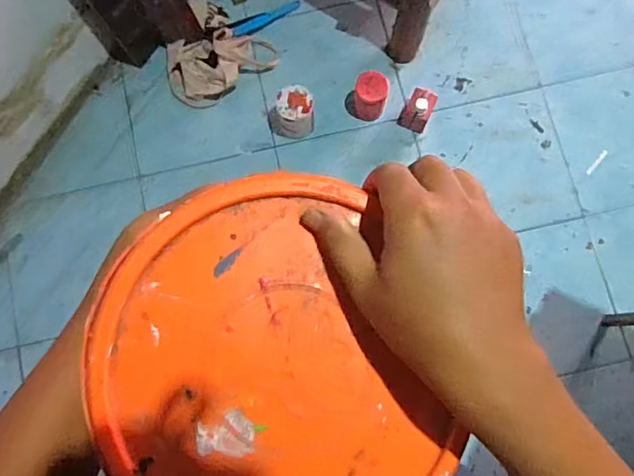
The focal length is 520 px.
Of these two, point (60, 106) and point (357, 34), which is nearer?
point (60, 106)

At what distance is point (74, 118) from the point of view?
1532mm

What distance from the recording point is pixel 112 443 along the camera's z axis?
277 mm

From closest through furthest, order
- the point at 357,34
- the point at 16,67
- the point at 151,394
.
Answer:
the point at 151,394 → the point at 16,67 → the point at 357,34

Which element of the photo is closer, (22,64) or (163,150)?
(22,64)

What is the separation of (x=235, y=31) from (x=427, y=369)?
55.52 inches

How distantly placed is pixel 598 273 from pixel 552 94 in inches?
20.92

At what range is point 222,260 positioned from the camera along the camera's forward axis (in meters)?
0.295

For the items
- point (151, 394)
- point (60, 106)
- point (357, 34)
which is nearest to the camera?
point (151, 394)

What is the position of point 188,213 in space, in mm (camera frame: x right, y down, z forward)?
(-73, -14, 298)

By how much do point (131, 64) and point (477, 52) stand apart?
3.338 ft

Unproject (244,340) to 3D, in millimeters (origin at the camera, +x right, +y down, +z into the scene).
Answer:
(-41, 57, 291)

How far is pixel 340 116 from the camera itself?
1.603 meters

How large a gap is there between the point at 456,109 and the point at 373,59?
288 millimetres

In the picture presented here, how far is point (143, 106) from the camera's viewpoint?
5.088ft

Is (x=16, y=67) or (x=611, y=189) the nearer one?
(x=16, y=67)

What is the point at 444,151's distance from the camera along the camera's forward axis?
4.872ft

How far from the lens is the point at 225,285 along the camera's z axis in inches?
11.56

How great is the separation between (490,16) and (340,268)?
4.962 feet

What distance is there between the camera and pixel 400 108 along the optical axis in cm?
153.0

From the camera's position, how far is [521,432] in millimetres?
261

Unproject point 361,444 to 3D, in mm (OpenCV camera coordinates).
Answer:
(25, 114, 289)

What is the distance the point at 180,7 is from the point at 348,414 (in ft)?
4.769
